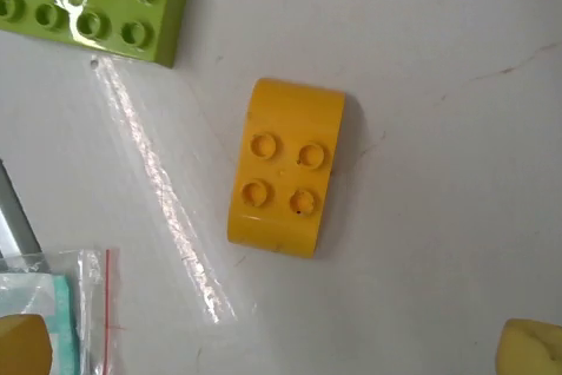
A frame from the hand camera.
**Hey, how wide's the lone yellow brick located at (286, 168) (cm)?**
Around 3.2 cm, I'd say.

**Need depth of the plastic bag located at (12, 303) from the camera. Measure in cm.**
Depth: 19.0 cm.

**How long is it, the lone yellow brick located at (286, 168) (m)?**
I'd guess 0.060 m.

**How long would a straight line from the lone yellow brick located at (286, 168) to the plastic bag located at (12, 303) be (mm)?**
Straight line: 129 mm.

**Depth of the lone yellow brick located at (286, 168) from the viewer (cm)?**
The lone yellow brick located at (286, 168) sits about 15.7 cm away.

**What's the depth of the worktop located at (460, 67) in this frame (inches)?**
Roughly 6.5 in from the viewpoint.

